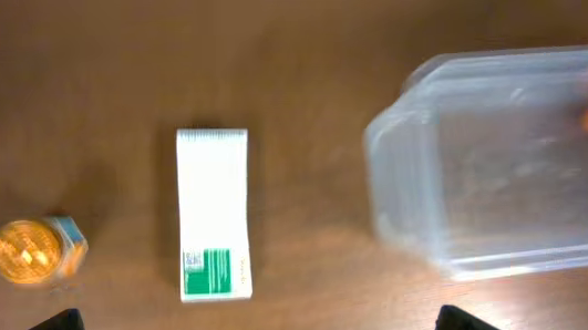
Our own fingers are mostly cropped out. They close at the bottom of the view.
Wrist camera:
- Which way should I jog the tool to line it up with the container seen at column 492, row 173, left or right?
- Easy: right.
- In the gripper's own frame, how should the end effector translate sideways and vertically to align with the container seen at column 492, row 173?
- It's 20.4 centimetres to the right and 4.6 centimetres down.
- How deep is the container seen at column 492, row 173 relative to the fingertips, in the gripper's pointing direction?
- I'd say 22.5 centimetres.
